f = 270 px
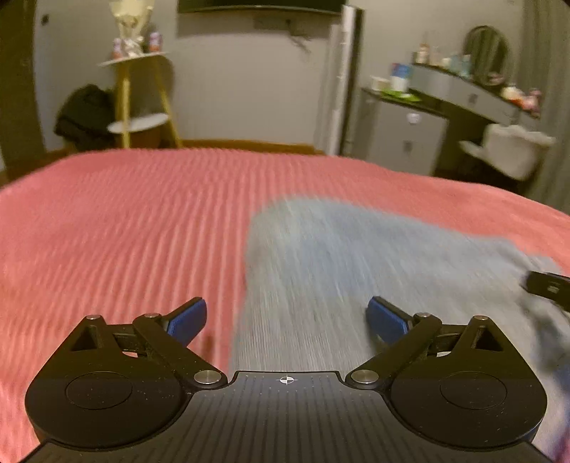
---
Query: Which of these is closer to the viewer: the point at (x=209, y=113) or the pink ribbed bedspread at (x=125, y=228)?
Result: the pink ribbed bedspread at (x=125, y=228)
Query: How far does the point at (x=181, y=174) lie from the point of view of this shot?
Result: 36.2cm
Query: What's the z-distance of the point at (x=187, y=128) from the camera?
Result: 161.5cm
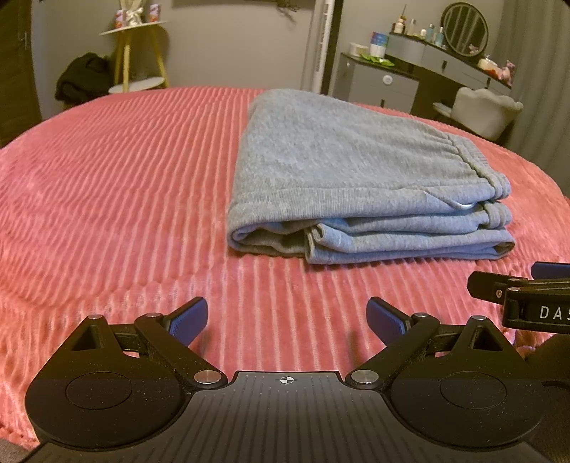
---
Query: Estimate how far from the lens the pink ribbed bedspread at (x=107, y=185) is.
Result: 26.0cm
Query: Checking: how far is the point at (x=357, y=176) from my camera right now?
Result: 25.0cm
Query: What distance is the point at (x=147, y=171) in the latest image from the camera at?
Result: 28.8cm
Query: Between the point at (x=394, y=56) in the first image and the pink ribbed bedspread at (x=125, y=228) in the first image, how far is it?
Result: 170.7cm
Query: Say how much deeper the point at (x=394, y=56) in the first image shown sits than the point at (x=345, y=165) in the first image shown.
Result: 81.4cm
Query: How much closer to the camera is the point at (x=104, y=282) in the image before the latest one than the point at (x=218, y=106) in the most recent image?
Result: 23.3cm
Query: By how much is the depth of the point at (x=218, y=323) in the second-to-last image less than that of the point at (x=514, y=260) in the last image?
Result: 6.1cm
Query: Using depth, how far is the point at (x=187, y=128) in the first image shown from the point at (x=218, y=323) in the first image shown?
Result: 177.0cm
